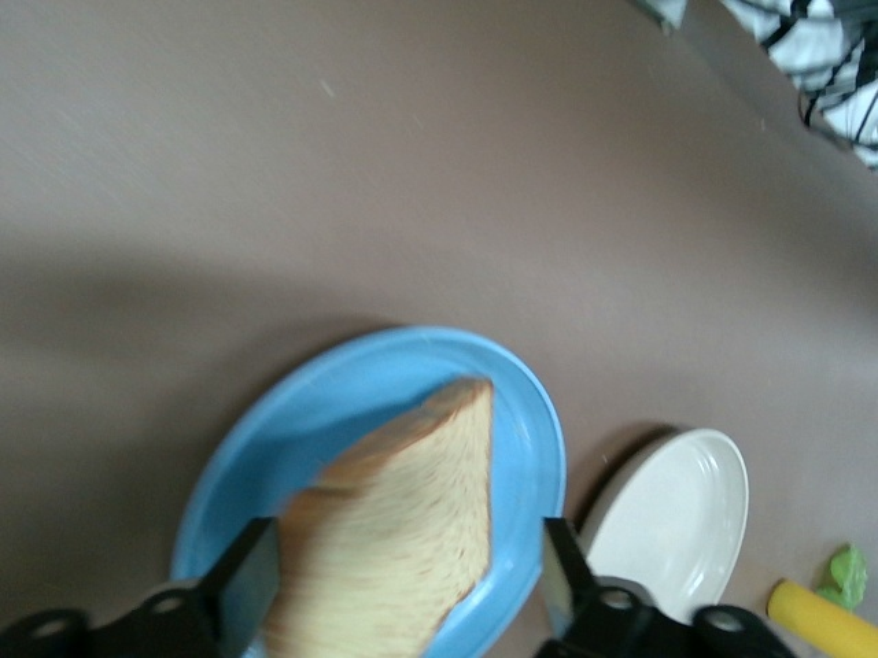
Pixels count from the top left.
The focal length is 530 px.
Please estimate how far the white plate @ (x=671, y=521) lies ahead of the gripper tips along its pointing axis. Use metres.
Approximately 0.245 m
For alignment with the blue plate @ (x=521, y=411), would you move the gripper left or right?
Right
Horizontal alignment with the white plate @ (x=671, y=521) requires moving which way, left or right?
Right
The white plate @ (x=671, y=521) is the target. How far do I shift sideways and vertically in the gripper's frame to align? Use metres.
Right by 0.190 m, down by 0.107 m
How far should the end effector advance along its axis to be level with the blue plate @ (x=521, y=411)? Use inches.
Approximately 5.0 in
